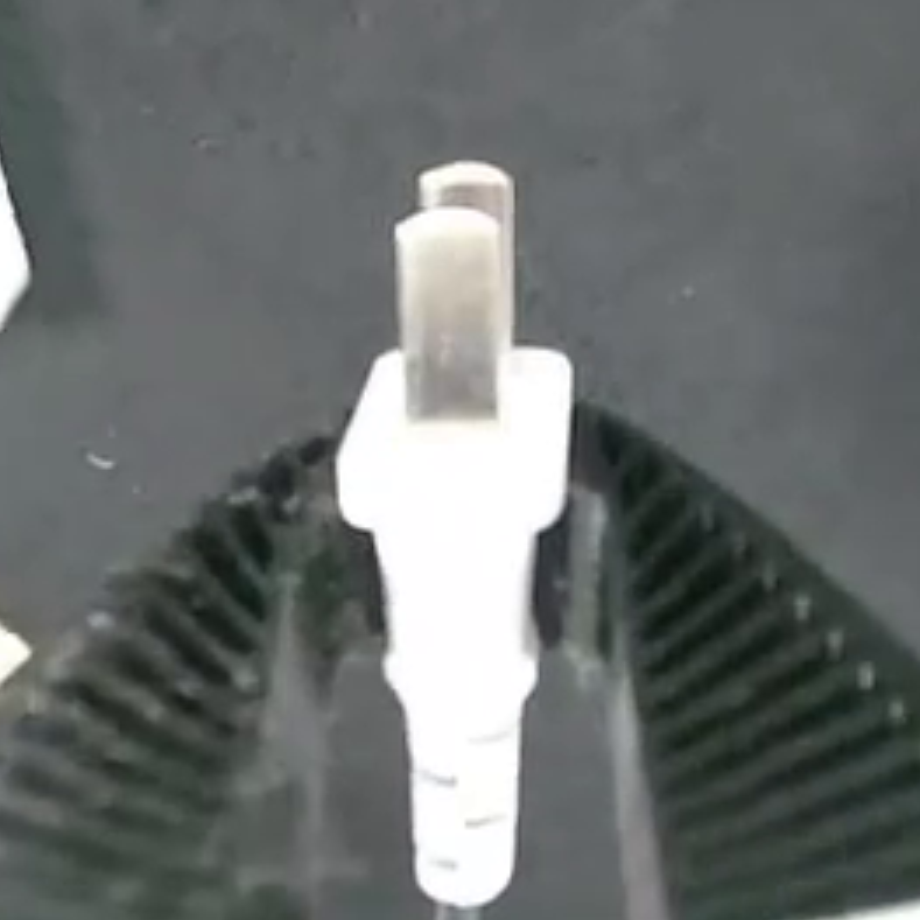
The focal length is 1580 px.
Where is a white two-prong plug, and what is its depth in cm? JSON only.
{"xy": [453, 453], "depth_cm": 11.4}
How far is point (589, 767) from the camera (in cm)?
23.7
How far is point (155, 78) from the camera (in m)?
0.188
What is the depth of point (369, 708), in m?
0.234
